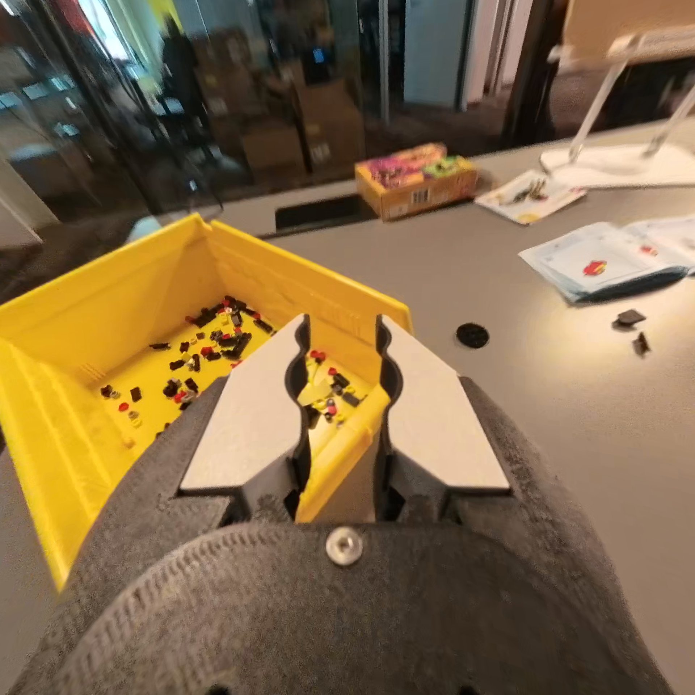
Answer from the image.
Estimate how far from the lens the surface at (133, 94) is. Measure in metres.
Its depth is about 3.43 m.
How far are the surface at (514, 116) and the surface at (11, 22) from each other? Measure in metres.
They're about 4.29 m apart.
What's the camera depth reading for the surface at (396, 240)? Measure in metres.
Looks like 0.44 m.
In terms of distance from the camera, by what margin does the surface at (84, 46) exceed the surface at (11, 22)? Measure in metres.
0.73 m, approximately.
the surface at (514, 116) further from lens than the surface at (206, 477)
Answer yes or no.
yes
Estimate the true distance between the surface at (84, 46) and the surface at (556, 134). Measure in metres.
Somewhere around 4.95 m.
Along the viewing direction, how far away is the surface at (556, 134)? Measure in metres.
Estimated at 2.51 m.
